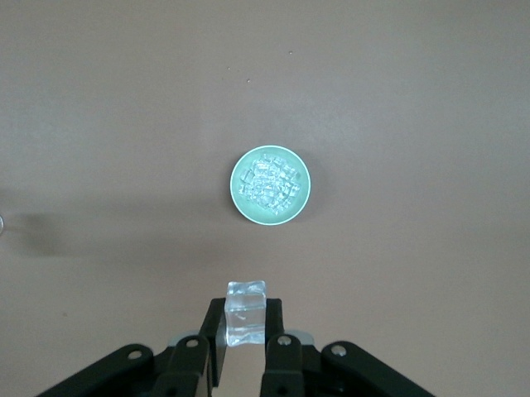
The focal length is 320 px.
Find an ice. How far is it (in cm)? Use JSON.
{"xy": [245, 305], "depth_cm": 14.3}
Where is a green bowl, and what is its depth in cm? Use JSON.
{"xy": [260, 215], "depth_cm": 56.6}
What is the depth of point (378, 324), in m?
0.634
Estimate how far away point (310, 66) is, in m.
0.562
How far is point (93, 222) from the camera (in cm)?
58.6
